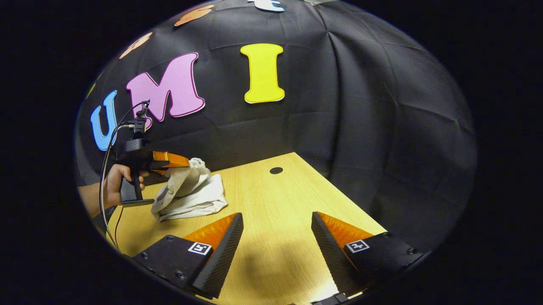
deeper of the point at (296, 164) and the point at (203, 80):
the point at (296, 164)
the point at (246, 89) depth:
466 millimetres
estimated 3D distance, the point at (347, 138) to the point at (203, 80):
687 millimetres
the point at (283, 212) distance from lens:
331 millimetres
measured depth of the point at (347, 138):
577 millimetres
